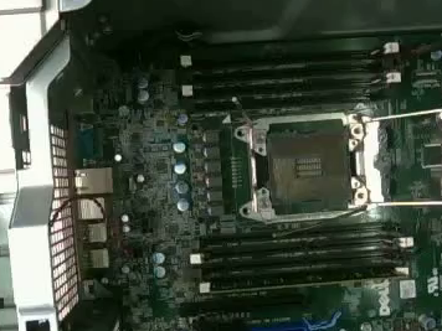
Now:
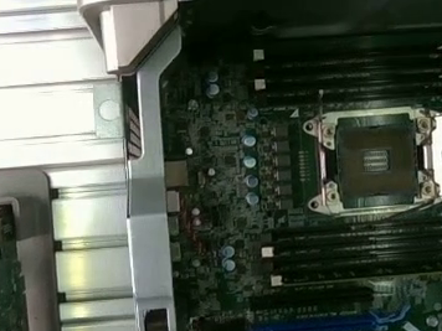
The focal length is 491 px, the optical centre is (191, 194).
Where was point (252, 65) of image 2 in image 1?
[181, 70]
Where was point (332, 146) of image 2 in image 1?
[263, 153]
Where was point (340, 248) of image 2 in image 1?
[273, 255]
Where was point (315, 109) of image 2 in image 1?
[247, 115]
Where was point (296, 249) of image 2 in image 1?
[228, 256]
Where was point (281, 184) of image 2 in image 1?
[212, 190]
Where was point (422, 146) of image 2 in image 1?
[355, 152]
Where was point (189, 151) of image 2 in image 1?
[118, 158]
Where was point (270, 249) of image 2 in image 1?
[198, 256]
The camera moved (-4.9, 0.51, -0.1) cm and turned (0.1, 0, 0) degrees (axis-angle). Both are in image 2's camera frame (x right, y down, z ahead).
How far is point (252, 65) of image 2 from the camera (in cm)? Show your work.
Same point in image 1: (181, 70)
Lens distortion: small
With the camera's turn undone = (181, 70) rotated by (-0.1, 0, 0) degrees = (181, 71)
Shift in x = 181 - 252 = -71 px
Pixels from centre = 181 - 191 = -10 px
Depth = (focal length * move right - pixels from centre * move ahead) / shift = (491 * (-4.9) - (-10) * (-0.1)) / (-71) = (-2405.9 - 1) / (-71) = -2406.9 / (-71) = 33.9 cm
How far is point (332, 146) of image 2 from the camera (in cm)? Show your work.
Same point in image 1: (263, 153)
Lens distortion: small
With the camera's turn undone = (263, 153) rotated by (-0.1, 0, 0) degrees = (263, 154)
Shift in x = 263 - 332 = -69 px
Pixels from centre = 263 - 191 = 72 px
Depth = (focal length * move right - pixels from centre * move ahead) / shift = (491 * (-4.9) - 72 * (-0.1)) / (-69) = (-2405.9 - (-7.2)) / (-69) = -2398.7 / (-69) = 34.8 cm
